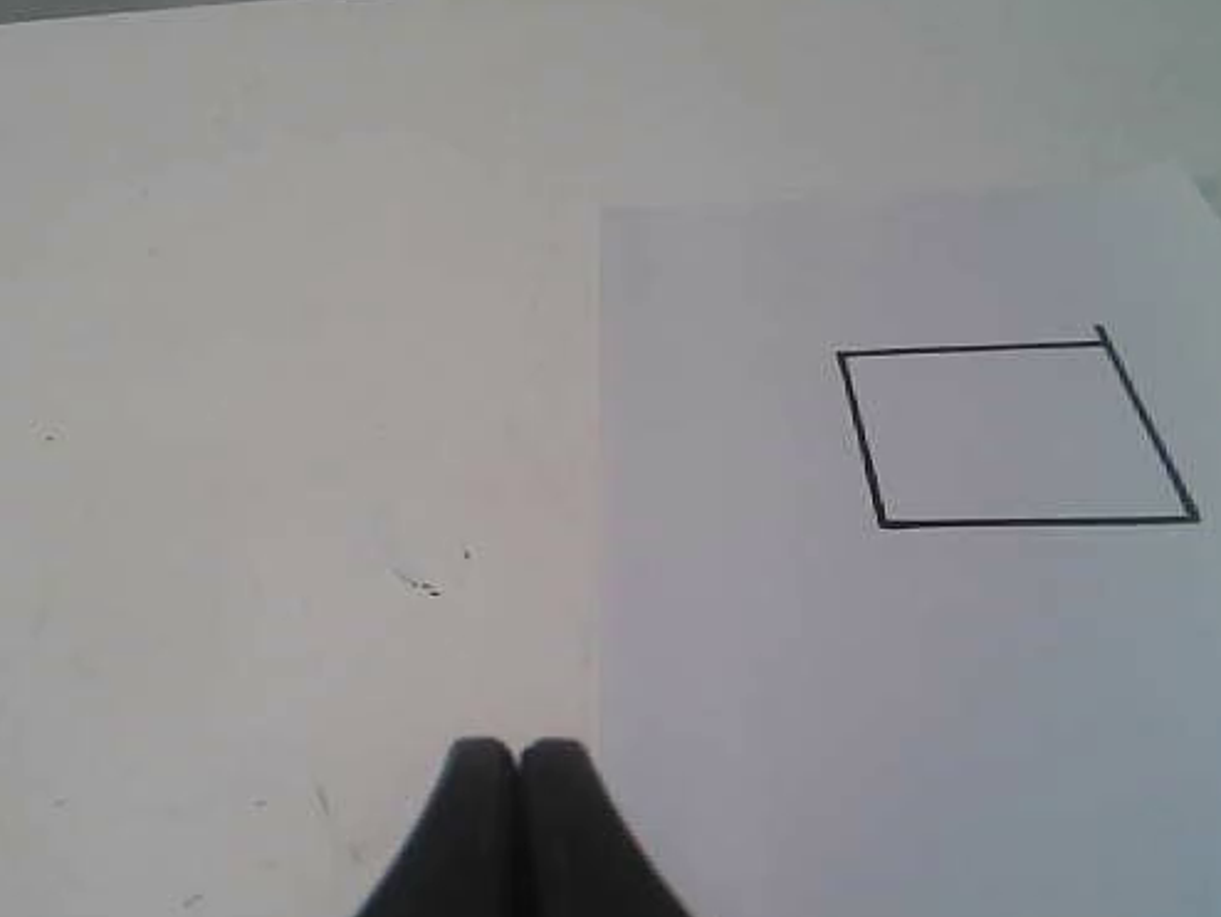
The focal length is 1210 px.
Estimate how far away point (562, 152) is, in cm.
51.3
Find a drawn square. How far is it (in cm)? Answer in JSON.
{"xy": [1034, 433], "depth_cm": 35.3}
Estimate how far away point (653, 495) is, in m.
0.349
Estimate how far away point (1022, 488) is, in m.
0.337
